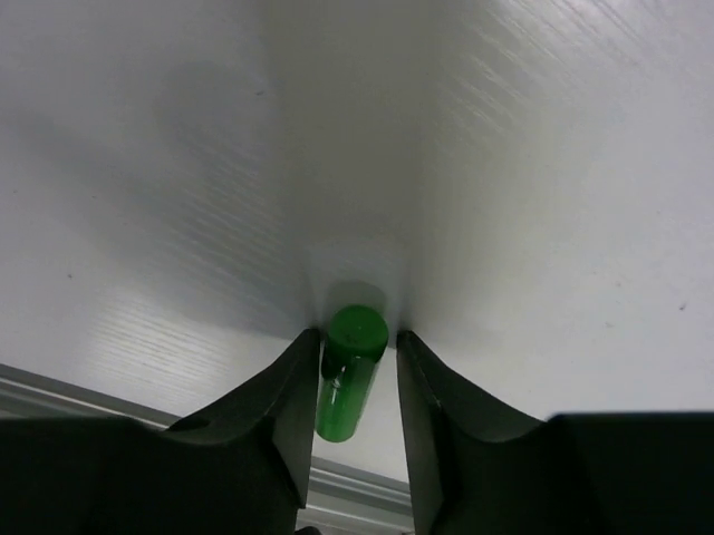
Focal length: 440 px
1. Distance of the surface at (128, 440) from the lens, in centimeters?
~3.4 centimeters
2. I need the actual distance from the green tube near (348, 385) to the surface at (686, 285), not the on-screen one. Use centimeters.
~10.2 centimeters
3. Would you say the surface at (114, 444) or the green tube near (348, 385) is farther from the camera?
the green tube near (348, 385)
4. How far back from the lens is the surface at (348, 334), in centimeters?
~13.0 centimeters
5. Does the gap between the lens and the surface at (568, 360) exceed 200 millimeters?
nope
